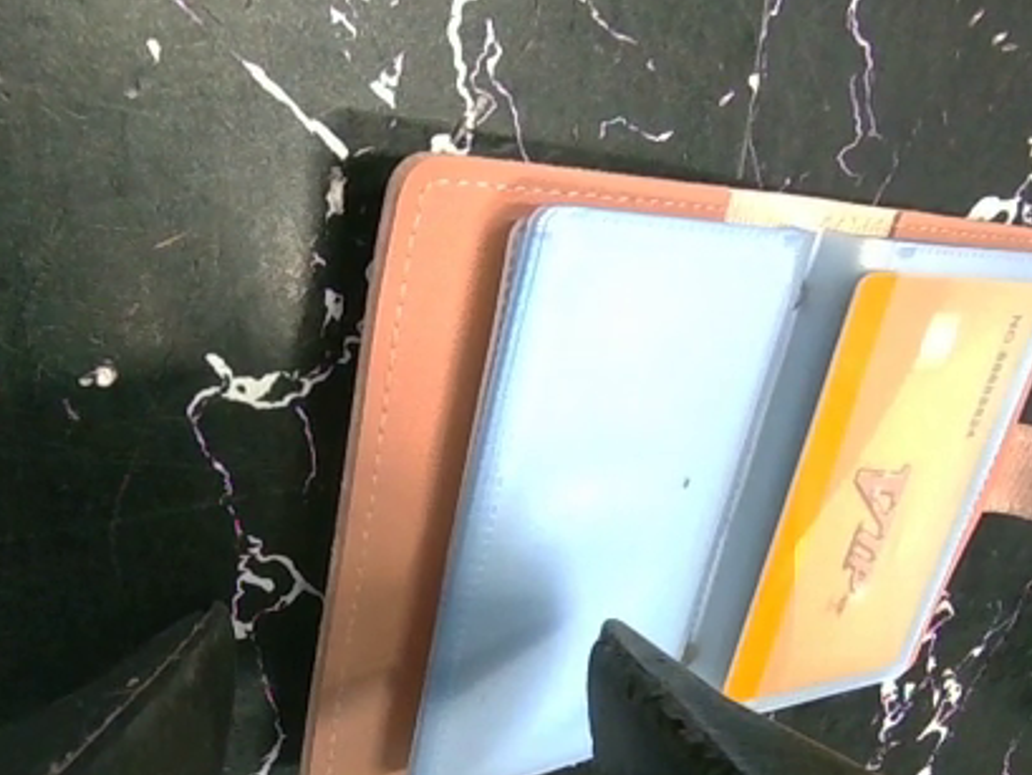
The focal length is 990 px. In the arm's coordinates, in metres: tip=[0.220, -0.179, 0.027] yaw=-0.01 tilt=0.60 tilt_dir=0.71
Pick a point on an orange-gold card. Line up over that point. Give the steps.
Orange-gold card: at (917, 412)
Going straight down, the gripper lands at: (404, 630)
Offset right in the image ≈ 0.104 m
Offset up in the image ≈ 0.018 m
Image right, in the arm's axes = (cos(yaw), sin(yaw)) = (cos(-0.01), sin(-0.01)) = (1.000, -0.010)
Image up, in the arm's axes = (-sin(yaw), cos(yaw)) = (0.010, 1.000)
Move = offset right × image right + offset up × image up = 0.104 × (1.000, -0.010) + 0.018 × (0.010, 1.000) = (0.104, 0.017) m
Goal = tip + move = (0.220, -0.179) + (0.104, 0.017) = (0.324, -0.162) m
Length of the move = √(0.104² + 0.017²) = 0.105 m
Already lined up (within 0.02 m)? 0.105 ≥ 0.02, so no
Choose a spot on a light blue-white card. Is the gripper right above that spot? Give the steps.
Light blue-white card: at (642, 329)
Going straight down, the gripper lands at: (404, 630)
Offset right in the image ≈ 0.034 m
Offset up in the image ≈ 0.044 m
Image right, in the arm's axes = (cos(yaw), sin(yaw)) = (cos(-0.01), sin(-0.01)) = (1.000, -0.010)
Image up, in the arm's axes = (-sin(yaw), cos(yaw)) = (0.010, 1.000)
Move = offset right × image right + offset up × image up = 0.034 × (1.000, -0.010) + 0.044 × (0.010, 1.000) = (0.034, 0.044) m
Goal = tip + move = (0.220, -0.179) + (0.034, 0.044) = (0.254, -0.135) m
Length of the move = √(0.034² + 0.044²) = 0.056 m
Lined up (within 0.02 m)? 0.056 ≥ 0.02, so no
